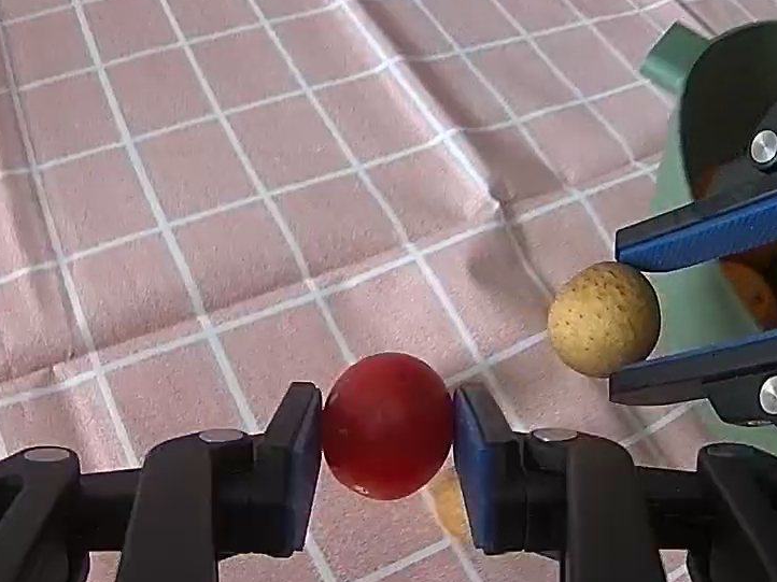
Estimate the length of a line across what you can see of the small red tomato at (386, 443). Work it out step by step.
True span ≈ 2.8 cm
Edge pixels: (386, 354), (386, 500)
Apparent span = 500 - 354 = 146 px
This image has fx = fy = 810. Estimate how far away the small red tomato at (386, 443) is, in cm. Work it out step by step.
Depth = focal length × true span / apparent span = 810 × 2.8 / 146 = 15.5 cm
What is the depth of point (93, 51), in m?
0.323
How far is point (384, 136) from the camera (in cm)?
31.7
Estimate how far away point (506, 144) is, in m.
0.324
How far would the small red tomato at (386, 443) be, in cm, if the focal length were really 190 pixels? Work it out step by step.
Depth = focal length × true span / apparent span = 190 × 2.8 / 146 = 3.6 cm
